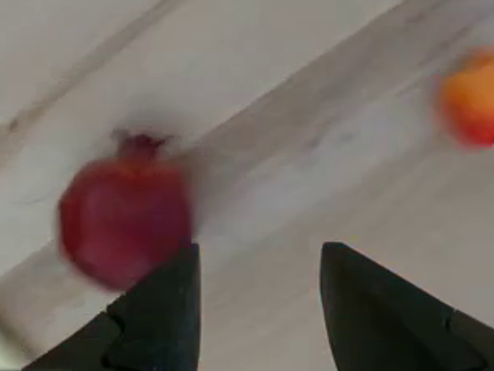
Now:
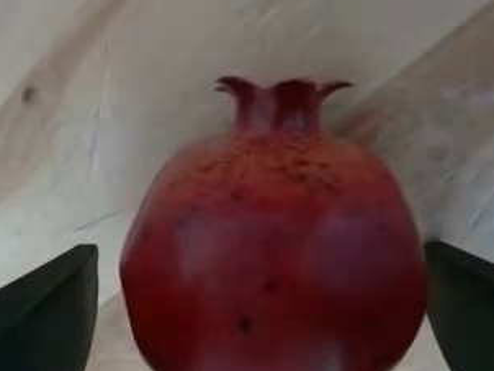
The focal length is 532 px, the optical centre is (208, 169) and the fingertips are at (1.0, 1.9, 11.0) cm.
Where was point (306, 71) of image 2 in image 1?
[159, 129]
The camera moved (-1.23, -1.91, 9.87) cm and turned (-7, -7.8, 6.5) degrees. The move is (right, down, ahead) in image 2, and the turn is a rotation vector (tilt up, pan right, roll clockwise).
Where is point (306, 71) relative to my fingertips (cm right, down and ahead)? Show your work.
Match in image 1: (159, 129)
Lens distortion: small
Without the rotation = (159, 129) rotated by (7, 7.8, -6.5) degrees = (223, 65)
Parallax in x = 223 - 306 = -83 px
Pixels from centre = 223 - 208 = 15 px
Depth = (focal length * move right - pixels from centre * move ahead) / parallax = (532 * (-1.23) - 15 * 9.87) / (-83) = (-654.36 - 148.05) / (-83) = -802.41 / (-83) = 9.7 cm
Right of the camera = (x - centre x) * depth / focal length = (306 - 208) * 9.7 / 532 = 1.8 cm
Down from the camera = (y - centre y) * depth / focal length = (71 - 169) * 9.7 / 532 = -1.8 cm
Offset = (right, down, depth) - fingertips = (1.8, -1.8, 9.7) - (1.0, 1.9, 11.0) = (0.8, -3.7, -1.3) cm
If I closed now, would that point be between the fingertips? no
